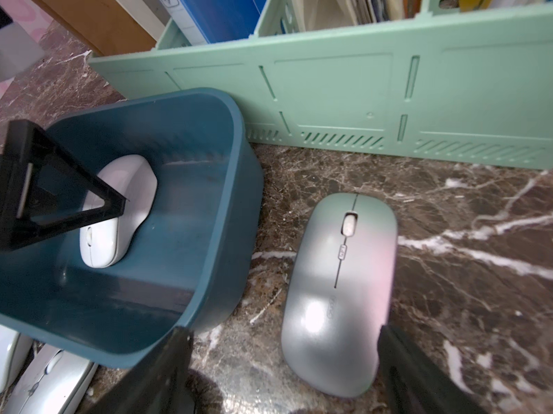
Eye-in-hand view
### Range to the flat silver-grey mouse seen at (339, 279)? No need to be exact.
About 13 cm.

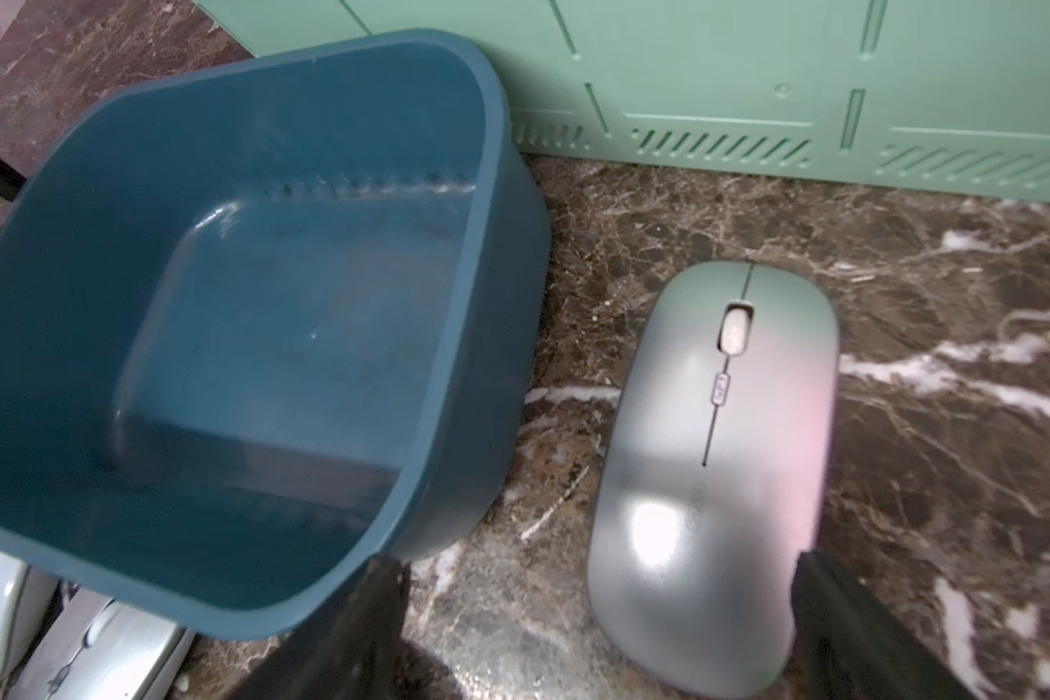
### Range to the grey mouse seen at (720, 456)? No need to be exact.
About 13 cm.

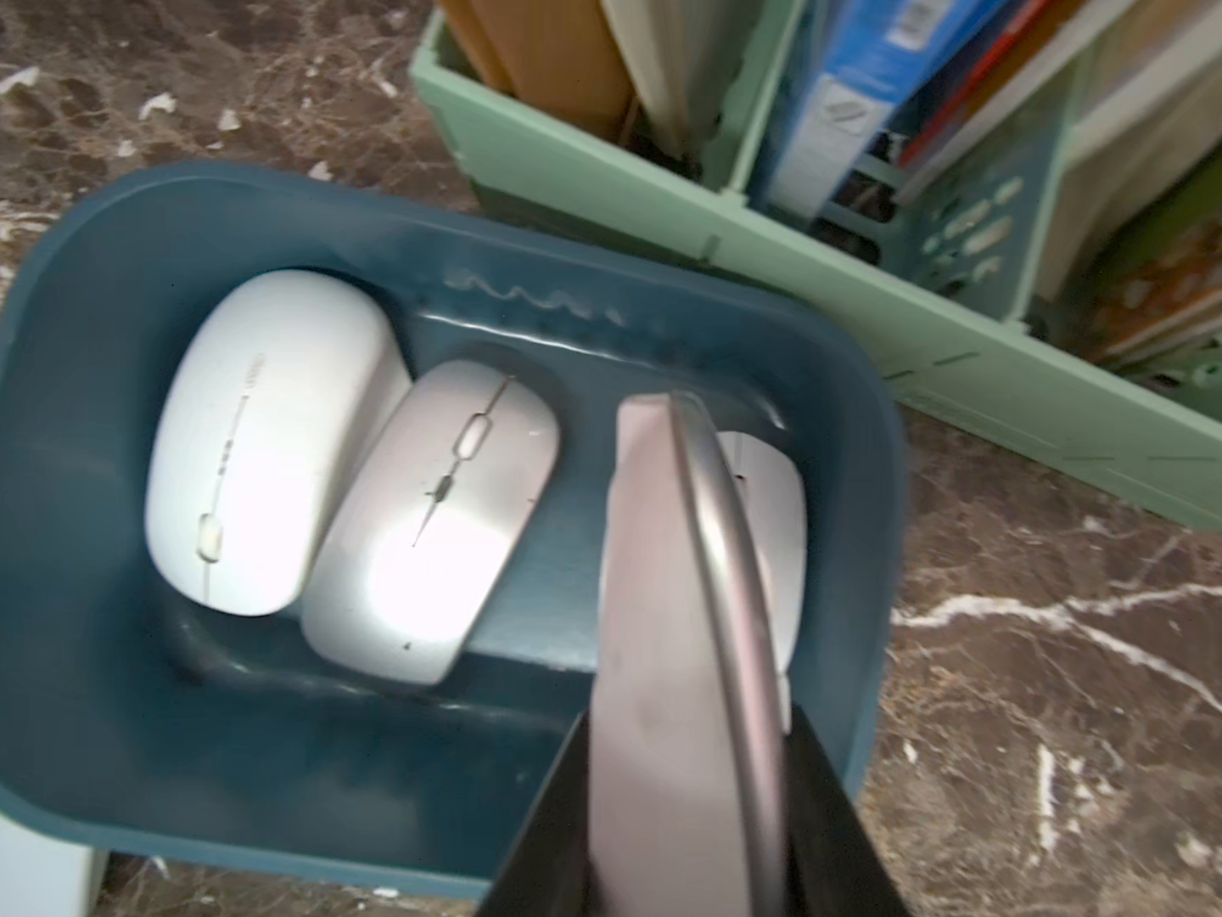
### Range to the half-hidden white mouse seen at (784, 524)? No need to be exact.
About 20 cm.

